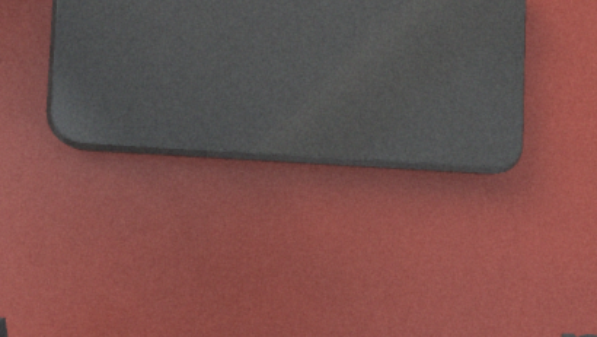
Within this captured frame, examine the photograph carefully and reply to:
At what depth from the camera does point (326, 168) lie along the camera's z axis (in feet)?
0.59

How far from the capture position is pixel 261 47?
0.560ft

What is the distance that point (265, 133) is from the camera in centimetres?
16.9

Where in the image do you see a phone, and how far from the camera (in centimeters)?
(287, 51), 17.2 centimeters

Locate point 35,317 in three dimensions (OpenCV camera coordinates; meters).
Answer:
(-0.072, 0.041, 0.161)

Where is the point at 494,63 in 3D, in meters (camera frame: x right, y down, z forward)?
(0.062, -0.033, 0.185)

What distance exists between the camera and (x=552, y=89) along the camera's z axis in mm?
197

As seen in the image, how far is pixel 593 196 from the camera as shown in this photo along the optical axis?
19.7 cm

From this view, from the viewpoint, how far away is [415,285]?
0.598 ft

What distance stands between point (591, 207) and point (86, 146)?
163mm

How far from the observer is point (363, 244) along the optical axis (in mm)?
180

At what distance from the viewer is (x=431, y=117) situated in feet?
0.59
